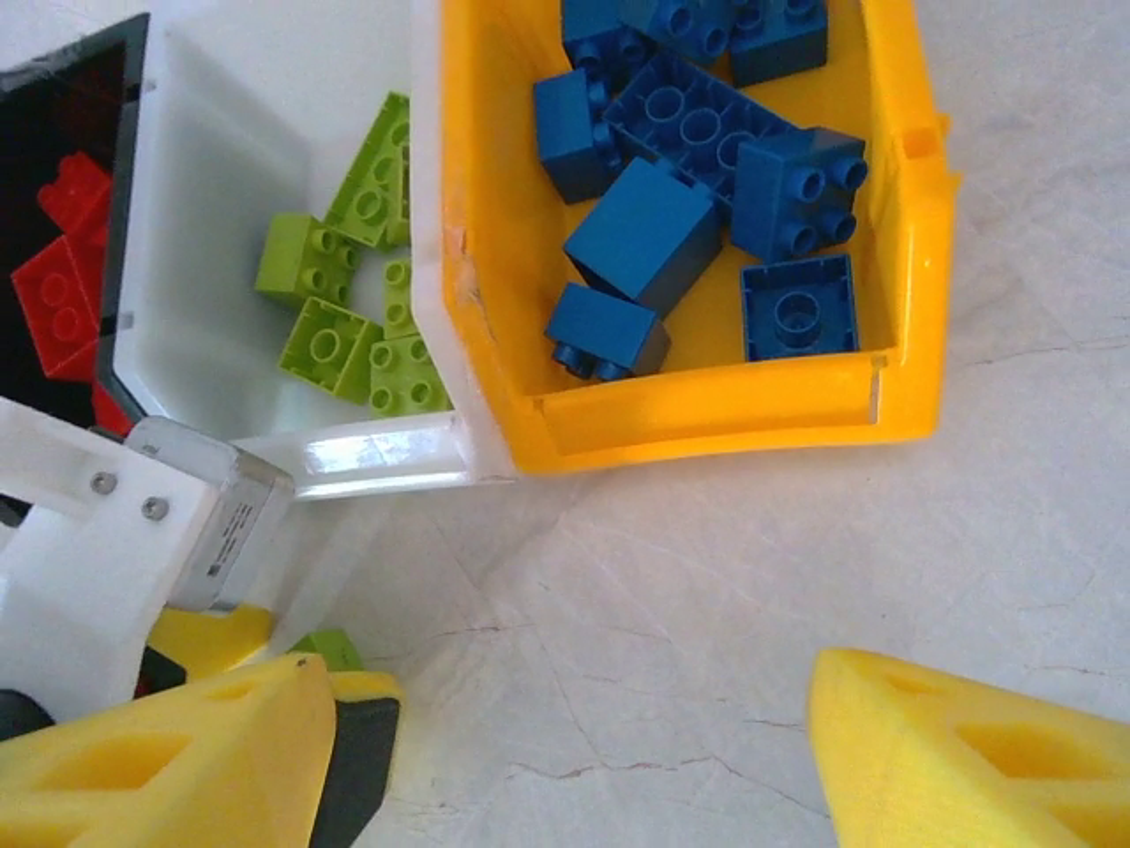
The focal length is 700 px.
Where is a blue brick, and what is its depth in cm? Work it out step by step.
Pixel: (648, 239)
Edge pixels: (606, 291), (691, 188)
Span in the image = sqrt((691 - 606)^2 + (291 - 188)^2) = 134 px
True span ≈ 4.1 cm
Distance = focal length * true span / span in the image = 700 * 4.1 / 134 = 21.4 cm
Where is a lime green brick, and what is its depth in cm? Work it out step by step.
Pixel: (311, 260)
Edge pixels: (263, 250), (352, 277)
Span in the image = sqrt((352 - 263)^2 + (277 - 250)^2) = 93 px
True span ≈ 3.6 cm
Distance = focal length * true span / span in the image = 700 * 3.6 / 93 = 27.1 cm
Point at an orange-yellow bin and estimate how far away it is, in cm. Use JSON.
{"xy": [712, 401], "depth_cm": 19.1}
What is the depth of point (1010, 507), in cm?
19.8
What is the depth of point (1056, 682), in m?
0.19
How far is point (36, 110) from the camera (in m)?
0.29
